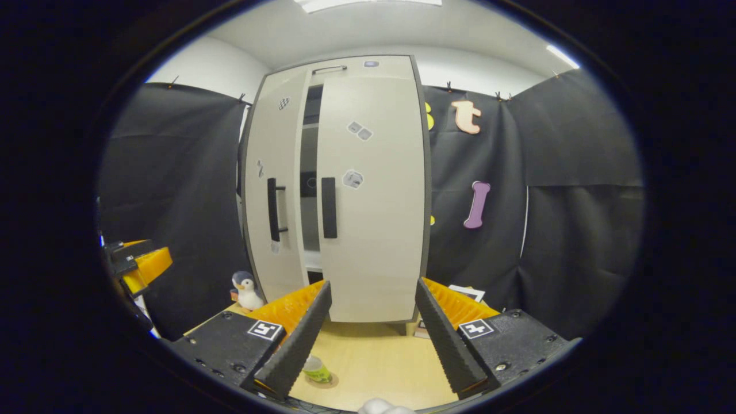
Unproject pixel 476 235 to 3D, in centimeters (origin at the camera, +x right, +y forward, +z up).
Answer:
(62.6, 93.3, -15.9)

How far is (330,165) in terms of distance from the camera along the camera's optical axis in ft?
1.30

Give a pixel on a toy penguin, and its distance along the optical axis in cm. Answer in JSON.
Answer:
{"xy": [247, 290], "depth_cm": 55.7}

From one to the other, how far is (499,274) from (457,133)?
40.36 inches

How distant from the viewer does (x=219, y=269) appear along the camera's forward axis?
0.75 meters

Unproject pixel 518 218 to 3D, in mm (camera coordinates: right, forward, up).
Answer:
(906, 844, -48)

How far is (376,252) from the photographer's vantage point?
431 millimetres

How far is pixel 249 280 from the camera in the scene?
567mm

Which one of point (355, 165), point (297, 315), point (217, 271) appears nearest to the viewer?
point (297, 315)

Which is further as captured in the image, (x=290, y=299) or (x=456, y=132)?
(x=456, y=132)

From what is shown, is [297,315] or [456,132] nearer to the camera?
[297,315]

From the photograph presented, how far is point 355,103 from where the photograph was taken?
1.257ft

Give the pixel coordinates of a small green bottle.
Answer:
(316, 369)

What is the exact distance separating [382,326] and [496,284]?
853 millimetres

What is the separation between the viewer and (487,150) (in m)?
0.87

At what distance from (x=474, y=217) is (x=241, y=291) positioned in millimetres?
1226

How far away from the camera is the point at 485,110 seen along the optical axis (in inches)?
32.89

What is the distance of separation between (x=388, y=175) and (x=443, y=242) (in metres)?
0.74

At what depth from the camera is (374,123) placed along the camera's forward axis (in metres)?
0.39
